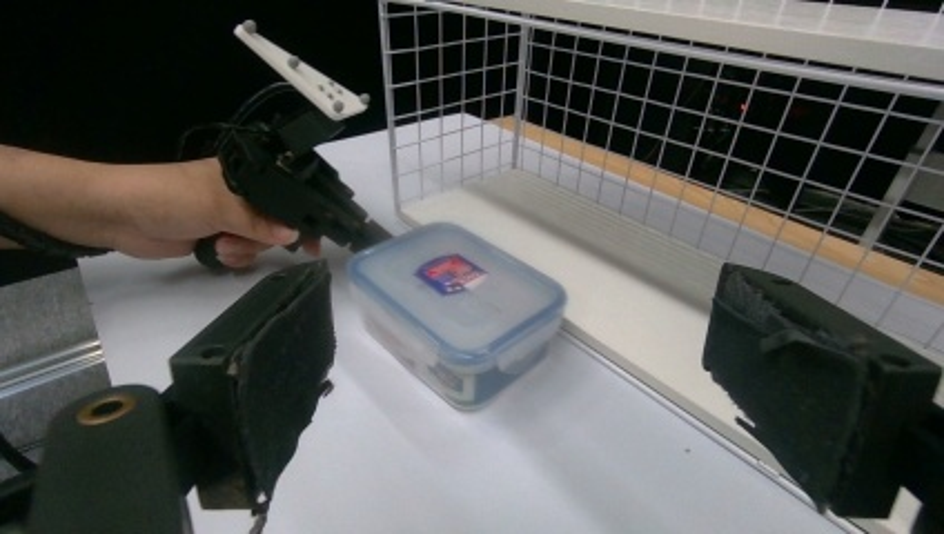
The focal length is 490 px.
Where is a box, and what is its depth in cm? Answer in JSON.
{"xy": [459, 308], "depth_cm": 27.2}
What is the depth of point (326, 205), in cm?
32.4
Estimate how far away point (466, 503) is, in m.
0.23
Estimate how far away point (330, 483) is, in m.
0.24
